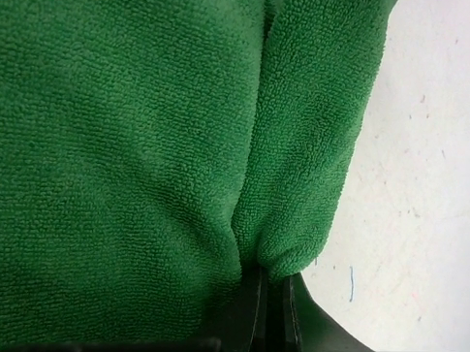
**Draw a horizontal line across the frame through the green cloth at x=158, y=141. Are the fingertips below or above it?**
Below

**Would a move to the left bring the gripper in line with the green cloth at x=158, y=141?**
Yes

